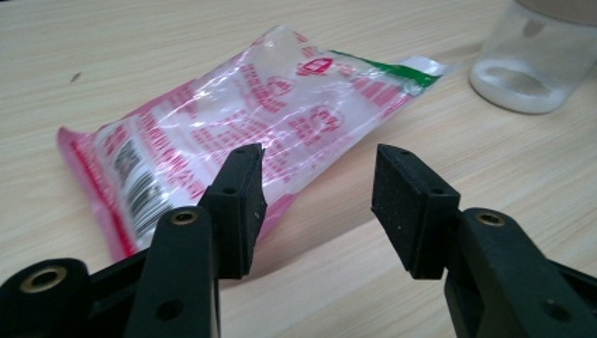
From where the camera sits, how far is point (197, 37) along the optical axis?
0.33 metres

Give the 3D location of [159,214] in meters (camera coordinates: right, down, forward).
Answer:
(-0.066, 0.022, 0.145)

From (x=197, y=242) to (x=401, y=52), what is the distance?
31.9 cm

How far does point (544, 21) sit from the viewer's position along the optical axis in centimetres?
21.6

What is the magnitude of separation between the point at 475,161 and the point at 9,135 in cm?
35.0

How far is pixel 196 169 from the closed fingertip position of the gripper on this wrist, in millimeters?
74

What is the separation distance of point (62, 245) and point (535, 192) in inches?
11.90

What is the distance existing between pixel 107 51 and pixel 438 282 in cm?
35.7

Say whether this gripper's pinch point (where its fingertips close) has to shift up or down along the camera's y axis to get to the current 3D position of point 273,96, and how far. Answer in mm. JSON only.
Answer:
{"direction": "up", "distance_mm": 54}

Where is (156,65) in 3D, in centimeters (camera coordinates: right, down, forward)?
(-13.7, -10.1, 29.4)

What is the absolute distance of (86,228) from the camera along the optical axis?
0.18 metres

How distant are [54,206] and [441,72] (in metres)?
0.25

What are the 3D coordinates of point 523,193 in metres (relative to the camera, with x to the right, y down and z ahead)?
(0.153, 0.017, 0.207)

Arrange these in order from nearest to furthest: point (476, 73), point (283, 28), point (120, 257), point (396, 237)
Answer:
point (396, 237) < point (120, 257) < point (283, 28) < point (476, 73)

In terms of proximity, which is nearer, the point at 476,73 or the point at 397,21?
the point at 476,73

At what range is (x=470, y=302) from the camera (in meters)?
0.07

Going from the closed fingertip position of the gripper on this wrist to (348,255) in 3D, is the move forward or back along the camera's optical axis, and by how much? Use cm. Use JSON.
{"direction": "forward", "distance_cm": 6.3}

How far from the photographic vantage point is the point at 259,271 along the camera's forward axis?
169 millimetres

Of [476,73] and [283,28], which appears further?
[476,73]

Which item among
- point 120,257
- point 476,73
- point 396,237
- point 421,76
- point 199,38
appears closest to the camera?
point 396,237

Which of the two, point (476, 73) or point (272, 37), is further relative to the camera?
point (476, 73)

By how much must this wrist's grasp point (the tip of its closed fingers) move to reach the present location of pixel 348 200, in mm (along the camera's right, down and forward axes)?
(23, 13, 87)

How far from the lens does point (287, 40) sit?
21.4cm

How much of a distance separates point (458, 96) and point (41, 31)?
1.436ft

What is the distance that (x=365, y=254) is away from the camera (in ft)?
0.58

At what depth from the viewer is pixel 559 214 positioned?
7.74 inches

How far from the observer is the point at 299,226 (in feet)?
0.62
